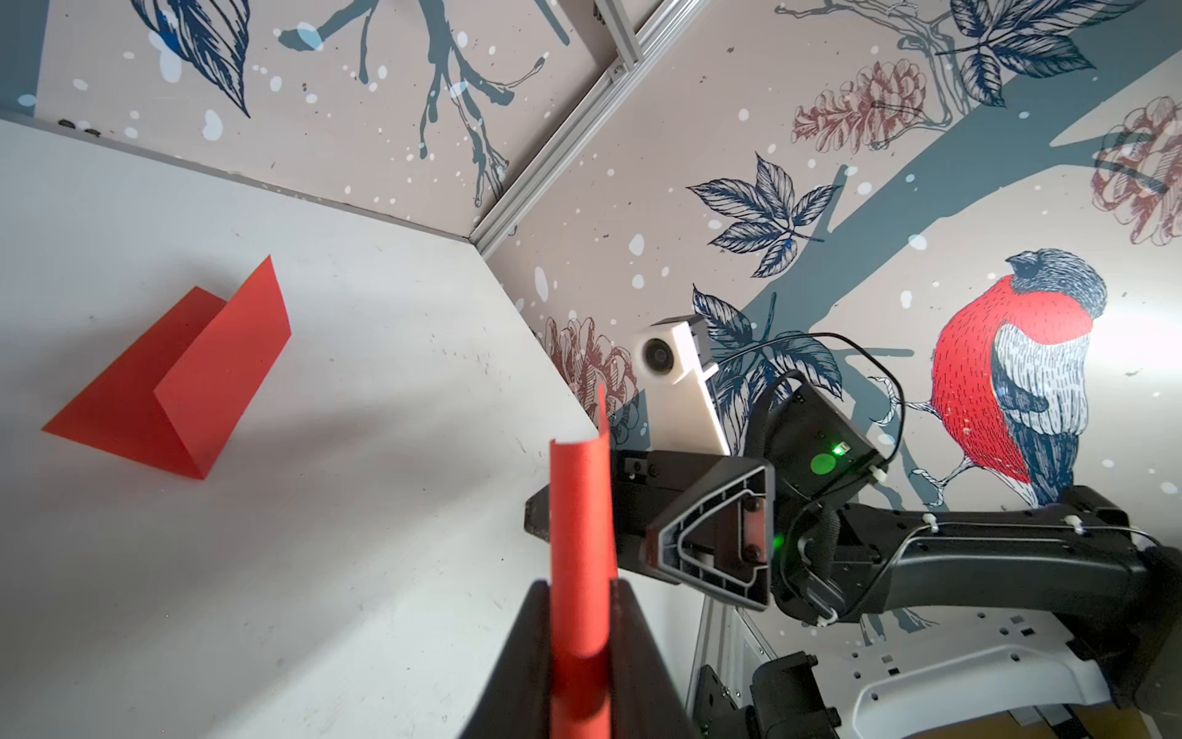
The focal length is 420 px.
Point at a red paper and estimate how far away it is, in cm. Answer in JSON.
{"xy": [199, 373], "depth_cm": 24.6}
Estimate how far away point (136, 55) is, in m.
0.353
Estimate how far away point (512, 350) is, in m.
0.668
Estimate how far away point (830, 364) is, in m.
0.656
